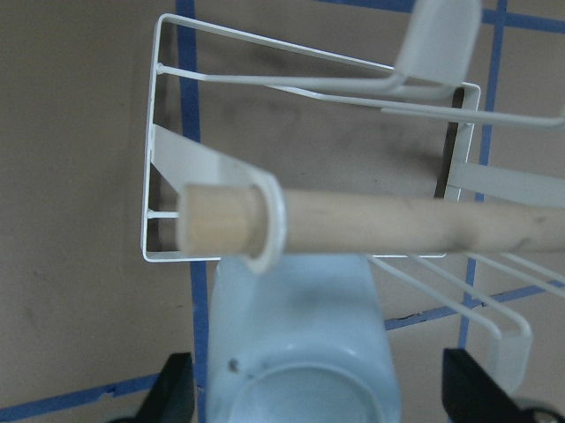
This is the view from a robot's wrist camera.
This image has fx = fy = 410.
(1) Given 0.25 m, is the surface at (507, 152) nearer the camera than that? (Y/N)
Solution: N.
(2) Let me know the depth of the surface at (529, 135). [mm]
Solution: 349
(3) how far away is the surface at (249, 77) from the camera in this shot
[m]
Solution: 0.241
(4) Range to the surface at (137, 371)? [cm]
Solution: 25.6
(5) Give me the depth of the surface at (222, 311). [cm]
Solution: 13.4
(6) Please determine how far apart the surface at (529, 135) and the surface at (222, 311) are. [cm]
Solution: 32.9
